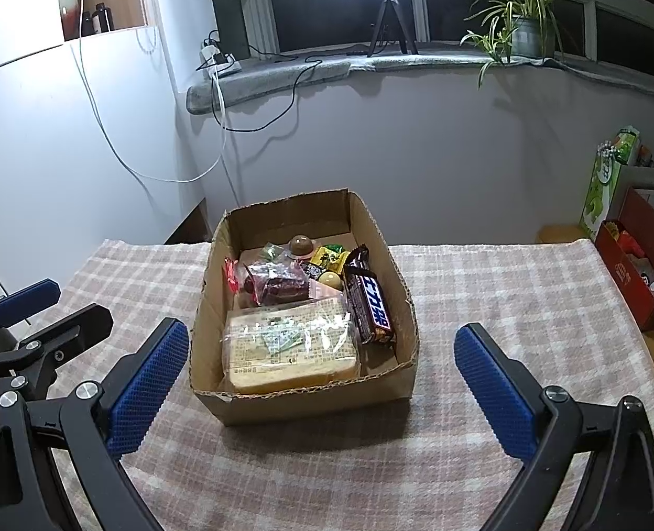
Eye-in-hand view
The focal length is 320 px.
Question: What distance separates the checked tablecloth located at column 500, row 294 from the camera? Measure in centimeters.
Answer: 31.3

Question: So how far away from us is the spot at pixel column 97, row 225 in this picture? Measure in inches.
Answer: 20.3

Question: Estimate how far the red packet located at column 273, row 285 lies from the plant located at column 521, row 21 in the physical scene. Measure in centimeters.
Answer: 72.6

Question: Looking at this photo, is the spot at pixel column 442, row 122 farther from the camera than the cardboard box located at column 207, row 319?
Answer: Yes

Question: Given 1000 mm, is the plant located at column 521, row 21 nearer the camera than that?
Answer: Yes

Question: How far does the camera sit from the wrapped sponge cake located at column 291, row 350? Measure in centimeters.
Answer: 25.6

